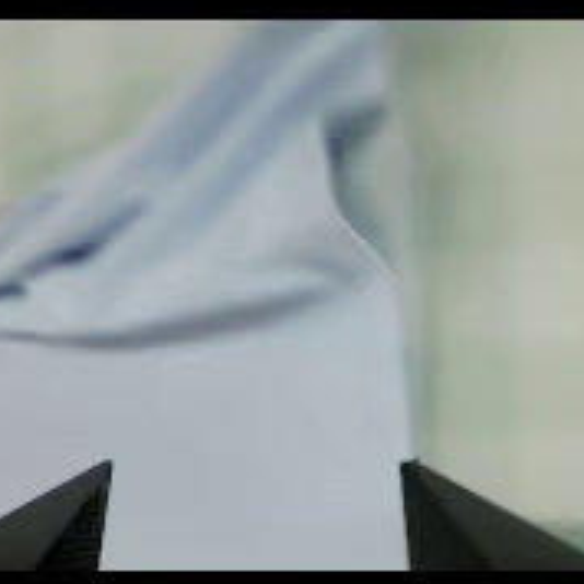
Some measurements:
The camera is separated from the spot at (201, 162) by 0.361 m.
The camera is separated from the spot at (273, 549) by 0.369 m.
Measured from the camera, the spot at (352, 382) is 0.336 m away.
In this photo, of the spot at (533, 201) and the spot at (323, 224), the one closer to the camera is the spot at (533, 201).
The camera depth at the spot at (195, 250) is 0.370 m.
The estimated depth of the spot at (303, 529) from the camera is 0.359 m.
The distance separating the spot at (273, 549) and the spot at (323, 224) is roughly 0.164 m.
